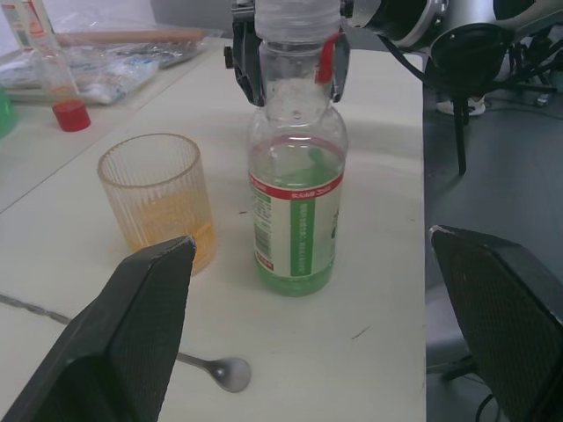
The spot at (87, 90) or the spot at (41, 179): which one is nearer the camera? Use a full sentence. Of the spot at (87, 90) and the spot at (41, 179), the one in front from the camera's view is the spot at (41, 179).
The spot at (360, 261) or the spot at (420, 332): which one is nearer the camera? Use a full sentence. Of the spot at (360, 261) and the spot at (420, 332), the one in front from the camera's view is the spot at (420, 332).
The spot at (244, 51) or the spot at (266, 72): which one is nearer the camera? Use a full sentence. Of the spot at (244, 51) and the spot at (266, 72), the one in front from the camera's view is the spot at (266, 72).
